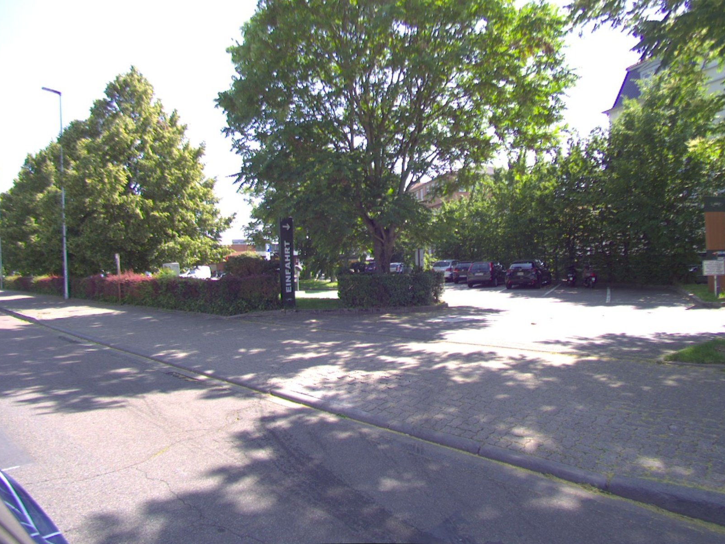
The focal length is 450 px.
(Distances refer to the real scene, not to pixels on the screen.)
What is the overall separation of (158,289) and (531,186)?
22.1m

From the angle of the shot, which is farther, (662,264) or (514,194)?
(514,194)

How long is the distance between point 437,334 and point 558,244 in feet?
60.2

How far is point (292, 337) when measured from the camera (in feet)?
31.5

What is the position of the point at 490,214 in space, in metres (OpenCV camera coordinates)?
(8.59, -3.71, 30.02)

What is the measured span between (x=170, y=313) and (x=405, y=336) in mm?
9617

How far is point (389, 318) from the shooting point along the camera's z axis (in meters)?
12.3

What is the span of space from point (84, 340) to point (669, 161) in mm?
23384

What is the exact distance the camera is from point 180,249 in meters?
22.0

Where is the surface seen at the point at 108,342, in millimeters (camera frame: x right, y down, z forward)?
(-5642, 1525, 10219)

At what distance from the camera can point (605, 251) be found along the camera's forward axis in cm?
2264

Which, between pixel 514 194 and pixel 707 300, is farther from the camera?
pixel 514 194

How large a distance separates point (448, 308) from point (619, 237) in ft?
33.6

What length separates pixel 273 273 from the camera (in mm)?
14201

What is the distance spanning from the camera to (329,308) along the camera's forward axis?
1399cm

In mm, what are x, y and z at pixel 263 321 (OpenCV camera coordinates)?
(-2623, 1277, 12086)

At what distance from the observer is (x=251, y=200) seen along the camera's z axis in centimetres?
3518

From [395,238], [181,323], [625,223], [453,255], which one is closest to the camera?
[181,323]

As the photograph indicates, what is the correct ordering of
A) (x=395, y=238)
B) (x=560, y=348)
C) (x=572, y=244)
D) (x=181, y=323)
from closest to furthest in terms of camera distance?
(x=560, y=348)
(x=181, y=323)
(x=395, y=238)
(x=572, y=244)

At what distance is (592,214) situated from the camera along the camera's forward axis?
21.1m

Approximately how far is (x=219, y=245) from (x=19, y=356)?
1745 cm

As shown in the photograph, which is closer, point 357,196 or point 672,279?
point 357,196

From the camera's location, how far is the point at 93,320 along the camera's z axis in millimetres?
14358
